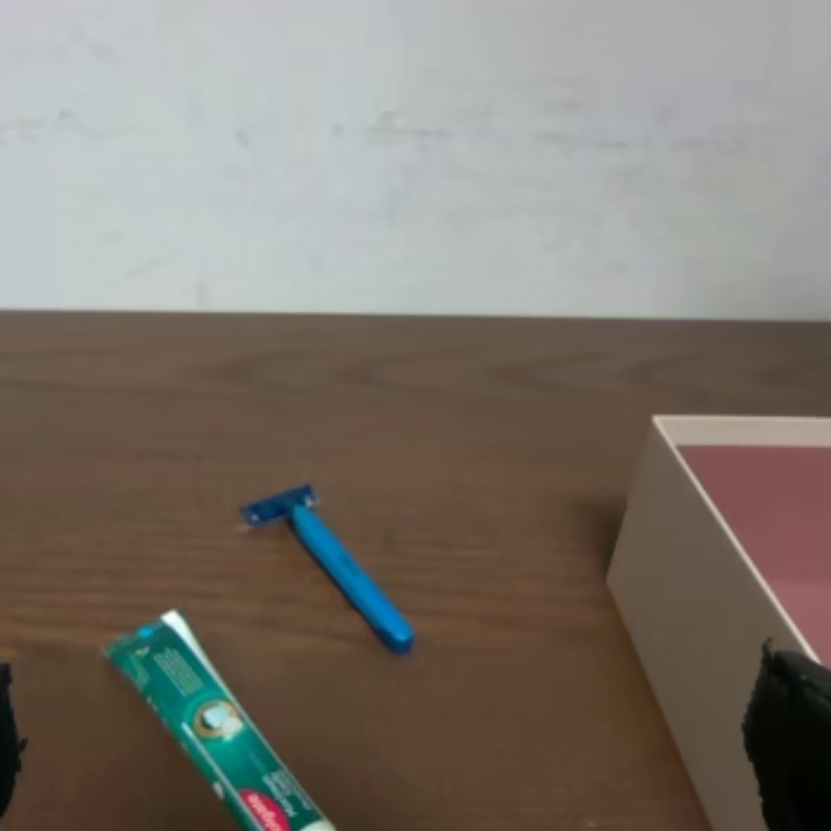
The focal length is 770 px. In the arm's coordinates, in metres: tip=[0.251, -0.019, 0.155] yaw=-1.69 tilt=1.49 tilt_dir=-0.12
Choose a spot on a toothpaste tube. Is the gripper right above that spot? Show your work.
Toothpaste tube: pixel (159, 659)
Spot straight below the gripper: below the image
Offset right in the image ≈ -0.068 m
Offset up in the image ≈ 0.145 m
Image right, in the arm's axes = (cos(yaw), sin(yaw)) = (cos(-1.69), sin(-1.69)) = (-0.119, -0.993)
Image up, in the arm's axes = (-sin(yaw), cos(yaw)) = (0.993, -0.119)
Move = offset right × image right + offset up × image up = -0.068 × (-0.119, -0.993) + 0.145 × (0.993, -0.119) = (0.152, 0.050) m
Target = tip + move = (0.251, -0.019) + (0.152, 0.050) = (0.403, 0.031) m
Length of the move = √(0.152² + 0.050²) = 0.160 m
Lined up (within 0.02 m)? 0.160 ≥ 0.02, so no
